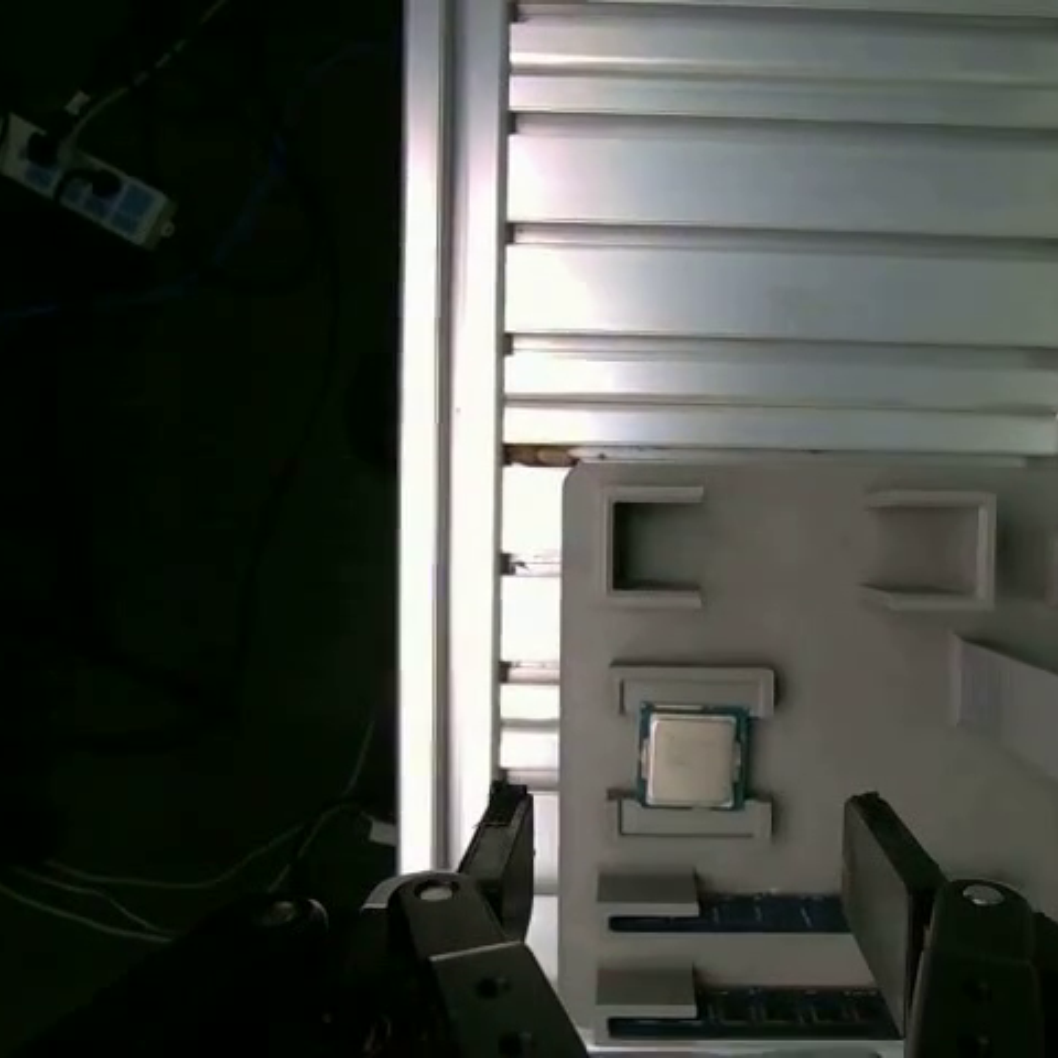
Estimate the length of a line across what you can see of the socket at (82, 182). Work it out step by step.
True span ≈ 7.4 cm
Endpoints: (69, 208), (95, 157)
Span in pixels = √((95 - 69)² + (208 - 157)²) = 57 px
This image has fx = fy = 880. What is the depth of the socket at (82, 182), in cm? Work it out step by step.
Distance = focal length · true span / span in pixels = 880 · 7.4 / 57 = 114.2 cm
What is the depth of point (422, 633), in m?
0.32
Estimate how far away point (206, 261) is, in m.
1.13
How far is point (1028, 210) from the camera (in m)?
0.32
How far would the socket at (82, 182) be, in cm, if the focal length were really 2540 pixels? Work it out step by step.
Distance = focal length · true span / span in pixels = 2540 · 7.4 / 57 = 329.8 cm
